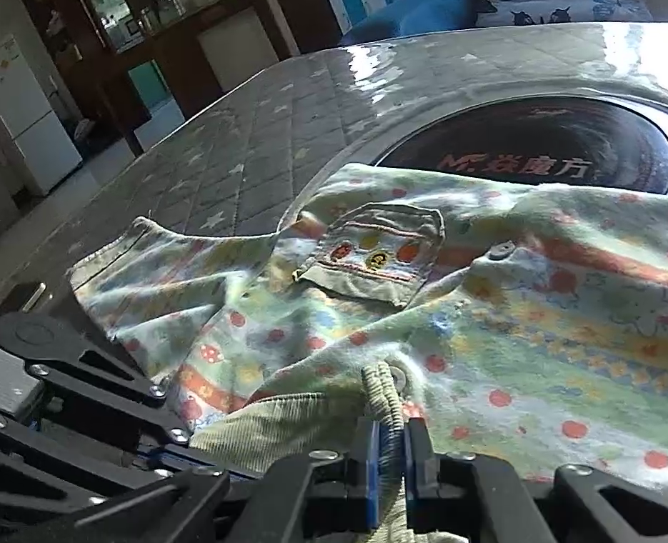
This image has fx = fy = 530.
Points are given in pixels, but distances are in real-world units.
Based on this photo, what's the distance between the spot at pixel <383, 301> and the spot at pixel <96, 171>? 4.173 m
Could you estimate how much farther the spot at pixel <436, 35> is from the camera than the spot at pixel <383, 301>? 0.402 m
How far does the camera sit from the spot at pixel <666, 174>? 0.273 m
Estimate depth: the spot at pixel <96, 171>. 3.882 m
Please determine how far apart the spot at pixel <202, 66> and the spot at pixel <666, 174> are. 3.336 m
distance from camera to the spot at pixel <540, 177>? 0.322 m
